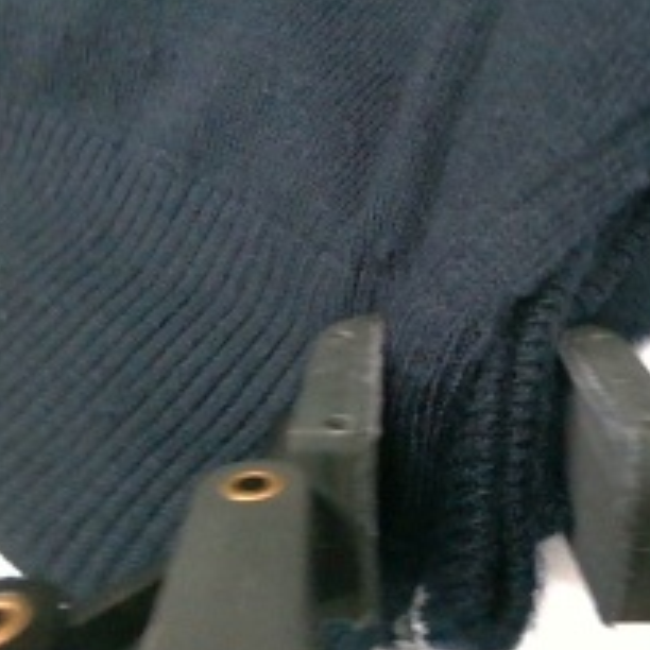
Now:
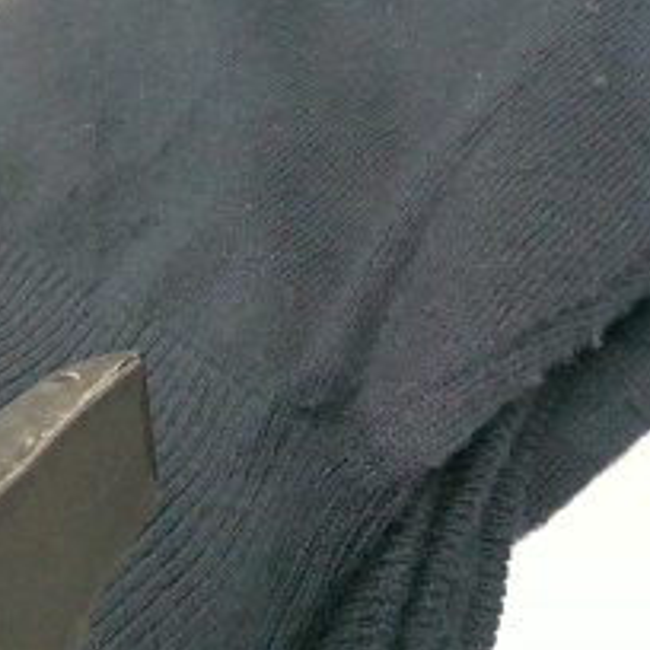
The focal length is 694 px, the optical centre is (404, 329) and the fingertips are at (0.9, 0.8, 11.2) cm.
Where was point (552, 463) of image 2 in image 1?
out of view
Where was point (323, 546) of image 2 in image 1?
[408, 406]
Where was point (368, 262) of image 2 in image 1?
[429, 76]
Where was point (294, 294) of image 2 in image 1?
[354, 129]
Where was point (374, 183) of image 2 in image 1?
out of view
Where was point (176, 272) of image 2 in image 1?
[215, 117]
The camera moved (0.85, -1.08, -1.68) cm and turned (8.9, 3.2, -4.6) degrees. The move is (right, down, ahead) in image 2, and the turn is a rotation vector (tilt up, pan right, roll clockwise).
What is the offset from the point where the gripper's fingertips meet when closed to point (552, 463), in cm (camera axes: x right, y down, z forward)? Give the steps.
In image 1: out of view, so can't triangulate
Depth ≈ 13.2 cm
Right of the camera = (x - centre x) * depth / focal length = (552 - 404) * 13.2 / 694 = 2.8 cm
Down from the camera = (y - centre y) * depth / focal length = (463 - 329) * 13.2 / 694 = 2.5 cm
From the fingertips = (right, down, depth) - fingertips = (2.8, 2.5, 13.2) - (0.9, 0.8, 11.2) = (1.9, 1.7, 2.0) cm
Is that point where the fingertips would close? no
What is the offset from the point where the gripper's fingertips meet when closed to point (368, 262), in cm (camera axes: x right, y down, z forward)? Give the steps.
In image 1: (429, 76)
Lens distortion: small
With the camera's turn undone = (429, 76) rotated by (-8.9, -3.2, 4.6) degrees = (405, 194)
Shift in y = 194 - 262 = -68 px
Pixels from centre = 194 - 329 = -135 px
Depth = (focal length * move down - pixels from centre * move ahead) / shift = (694 * (-1.08) - (-135) * (-1.68)) / (-68) = (-749.52 - 226.8) / (-68) = -976.32 / (-68) = 14.4 cm
Right of the camera = (x - centre x) * depth / focal length = (368 - 404) * 14.4 / 694 = -0.7 cm
Down from the camera = (y - centre y) * depth / focal length = (262 - 329) * 14.4 / 694 = -1.4 cm
From the fingertips = (right, down, depth) - fingertips = (-0.7, -1.4, 14.4) - (0.9, 0.8, 11.2) = (-1.6, -2.2, 3.2) cm
Is that point where the fingertips would close? no
